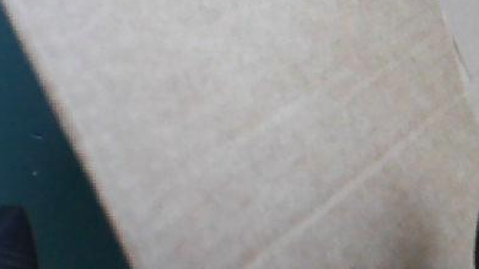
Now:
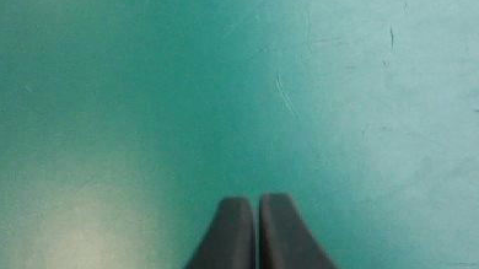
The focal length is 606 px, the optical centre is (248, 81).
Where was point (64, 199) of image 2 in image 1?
out of view
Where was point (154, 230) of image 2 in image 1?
out of view
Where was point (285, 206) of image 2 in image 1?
on the gripper
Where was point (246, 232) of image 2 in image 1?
on the gripper
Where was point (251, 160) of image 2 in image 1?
out of view
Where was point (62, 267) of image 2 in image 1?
out of view
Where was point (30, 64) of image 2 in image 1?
out of view
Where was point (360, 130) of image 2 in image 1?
out of view
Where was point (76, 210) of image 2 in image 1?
out of view
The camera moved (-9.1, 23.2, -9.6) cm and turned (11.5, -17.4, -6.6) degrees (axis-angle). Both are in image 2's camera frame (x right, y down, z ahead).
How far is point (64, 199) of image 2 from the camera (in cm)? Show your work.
Match in image 1: out of view, so can't triangulate
Depth by eye ~ 27.7 cm
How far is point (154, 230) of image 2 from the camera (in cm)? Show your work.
Match in image 1: out of view, so can't triangulate
Depth by eye ~ 27.0 cm
